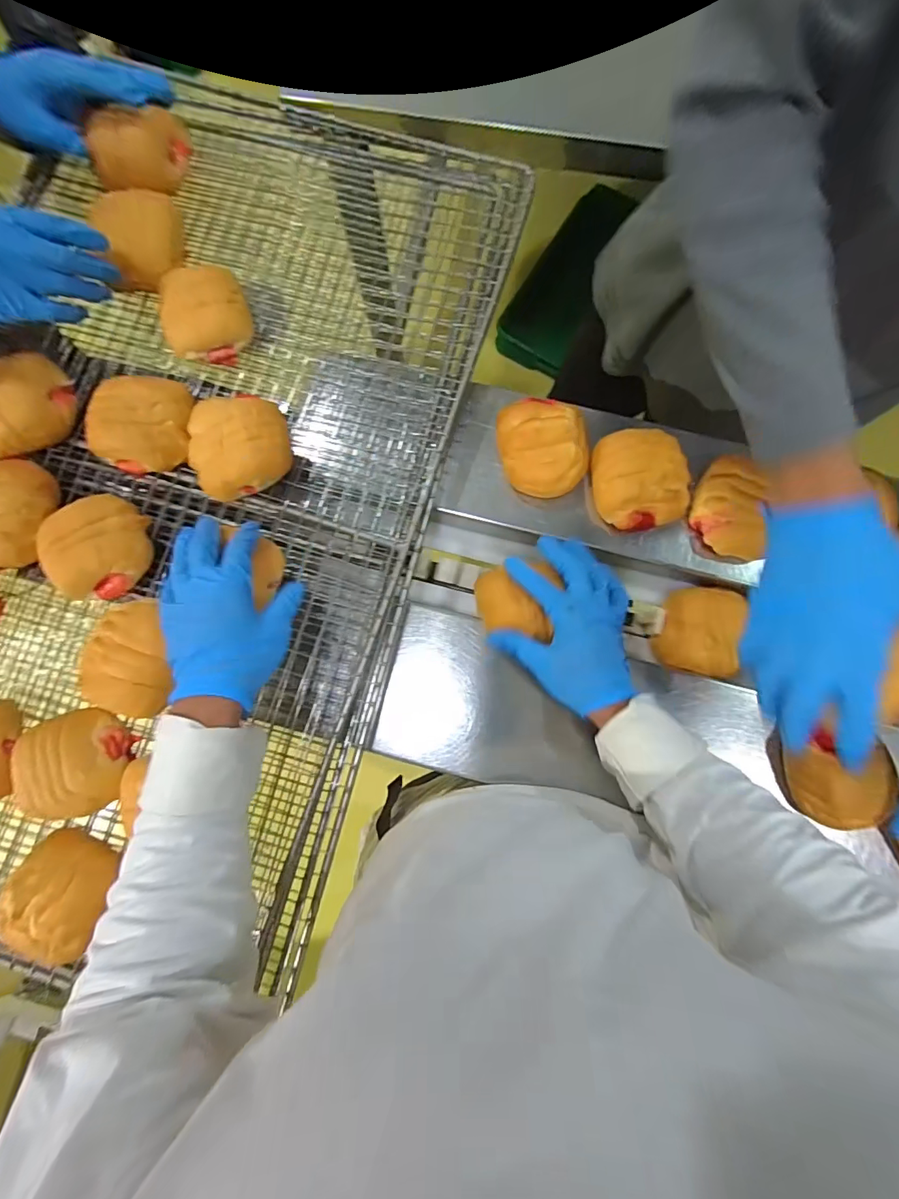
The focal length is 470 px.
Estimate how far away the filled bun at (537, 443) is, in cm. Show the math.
Opposite edges: (542, 399), (542, 499)
Real size: about 10.4 cm
Size in the image = 499 - 399 = 100 px
Distance = focal length * real size / size in the image = 470 * 10.4 / 100 = 48.9 cm
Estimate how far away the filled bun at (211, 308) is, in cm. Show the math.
Opposite edges: (205, 264), (205, 363)
Real size: about 10.1 cm
Size in the image = 363 - 264 = 99 px
Distance = focal length * real size / size in the image = 470 * 10.1 / 99 = 47.9 cm
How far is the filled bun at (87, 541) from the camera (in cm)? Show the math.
Opposite edges: (35, 547), (153, 547)
Real size: about 11.2 cm
Size in the image = 153 - 35 = 118 px
Distance = focal length * real size / size in the image = 470 * 11.2 / 118 = 44.6 cm
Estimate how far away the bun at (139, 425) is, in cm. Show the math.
Opposite edges: (83, 425), (187, 425)
Real size: about 10.2 cm
Size in the image = 187 - 83 = 104 px
Distance = focal length * real size / size in the image = 470 * 10.2 / 104 = 46.1 cm
